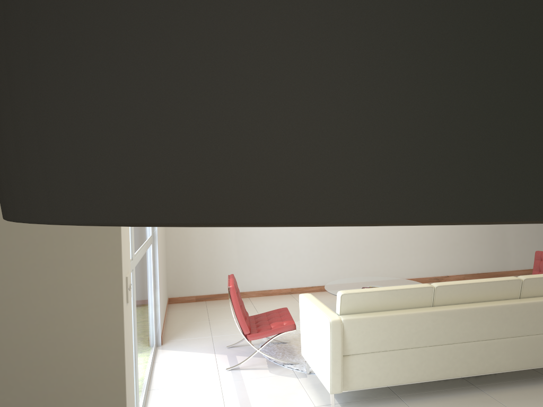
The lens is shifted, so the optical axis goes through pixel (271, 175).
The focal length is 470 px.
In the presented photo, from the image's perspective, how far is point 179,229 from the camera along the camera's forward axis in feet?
24.7

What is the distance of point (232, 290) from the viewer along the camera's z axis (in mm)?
4579

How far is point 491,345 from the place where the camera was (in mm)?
3790

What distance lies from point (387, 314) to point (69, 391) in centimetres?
248

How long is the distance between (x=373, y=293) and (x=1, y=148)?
145 inches

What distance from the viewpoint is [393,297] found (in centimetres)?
366

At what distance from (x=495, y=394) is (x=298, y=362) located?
177 centimetres

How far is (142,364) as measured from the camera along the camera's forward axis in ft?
12.8

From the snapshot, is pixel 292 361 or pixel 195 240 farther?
pixel 195 240

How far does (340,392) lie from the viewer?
3.57 meters

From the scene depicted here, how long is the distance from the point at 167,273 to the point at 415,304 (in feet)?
15.5

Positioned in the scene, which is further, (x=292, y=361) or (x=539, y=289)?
(x=292, y=361)

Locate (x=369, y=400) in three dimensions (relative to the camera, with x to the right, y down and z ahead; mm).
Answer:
(792, 1810, 3781)

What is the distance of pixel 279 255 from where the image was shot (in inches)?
307

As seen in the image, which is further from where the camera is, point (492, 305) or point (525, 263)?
point (525, 263)

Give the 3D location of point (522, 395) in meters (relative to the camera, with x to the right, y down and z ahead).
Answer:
(2.01, 1.76, 3.76)

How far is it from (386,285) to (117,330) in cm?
503

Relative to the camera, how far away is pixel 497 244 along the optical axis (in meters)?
8.52

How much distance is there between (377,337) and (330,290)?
249 cm

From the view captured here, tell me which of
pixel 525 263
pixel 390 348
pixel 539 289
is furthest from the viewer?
pixel 525 263

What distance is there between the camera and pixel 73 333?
1.75 meters

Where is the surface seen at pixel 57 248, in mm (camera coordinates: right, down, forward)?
(-799, 270, 1748)

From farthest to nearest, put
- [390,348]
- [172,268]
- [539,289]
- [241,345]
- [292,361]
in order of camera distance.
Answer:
[172,268], [241,345], [292,361], [539,289], [390,348]
